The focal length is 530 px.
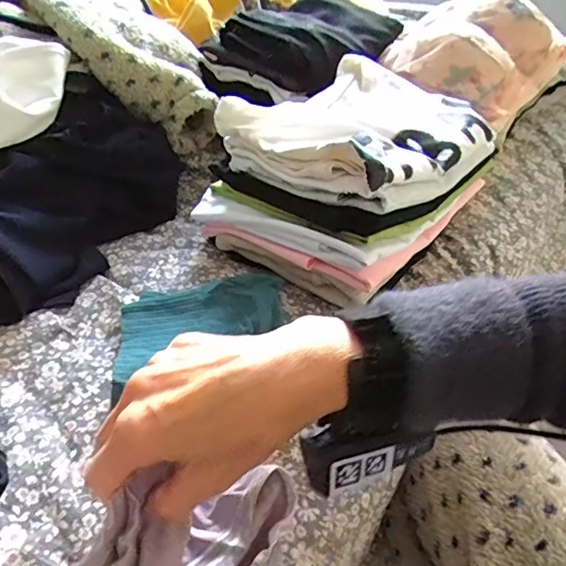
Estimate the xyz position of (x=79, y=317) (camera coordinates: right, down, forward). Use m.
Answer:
(-0.193, 0.032, 0.506)

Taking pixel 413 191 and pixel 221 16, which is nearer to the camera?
pixel 413 191

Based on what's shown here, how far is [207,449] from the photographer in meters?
0.252

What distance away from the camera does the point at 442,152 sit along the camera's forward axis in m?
0.510

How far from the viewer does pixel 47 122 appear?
1.881 feet

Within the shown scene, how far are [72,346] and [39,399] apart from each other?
0.182ft

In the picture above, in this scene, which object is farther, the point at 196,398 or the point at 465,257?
the point at 465,257

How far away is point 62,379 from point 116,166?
0.858ft

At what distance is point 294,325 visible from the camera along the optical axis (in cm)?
28.2

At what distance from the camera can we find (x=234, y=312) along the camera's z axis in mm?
469

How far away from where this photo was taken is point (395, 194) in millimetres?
456

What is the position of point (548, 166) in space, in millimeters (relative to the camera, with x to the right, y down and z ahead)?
(353, -155, 709)

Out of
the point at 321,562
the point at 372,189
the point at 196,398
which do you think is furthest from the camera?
the point at 372,189

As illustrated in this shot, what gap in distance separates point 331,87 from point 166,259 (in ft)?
0.910

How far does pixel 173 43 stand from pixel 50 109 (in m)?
0.202

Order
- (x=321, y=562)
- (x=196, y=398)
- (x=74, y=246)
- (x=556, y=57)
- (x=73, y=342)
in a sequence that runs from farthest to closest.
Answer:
(x=556, y=57) > (x=74, y=246) > (x=73, y=342) > (x=321, y=562) > (x=196, y=398)

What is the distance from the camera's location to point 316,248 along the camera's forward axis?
0.476 metres

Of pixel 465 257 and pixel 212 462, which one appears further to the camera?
pixel 465 257

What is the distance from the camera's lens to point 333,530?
406mm

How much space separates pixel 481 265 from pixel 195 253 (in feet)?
1.034

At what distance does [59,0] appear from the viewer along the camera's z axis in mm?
645

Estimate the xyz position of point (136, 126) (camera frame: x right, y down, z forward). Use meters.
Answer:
(-0.170, -0.181, 0.617)

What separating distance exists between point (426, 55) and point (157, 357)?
55.4cm
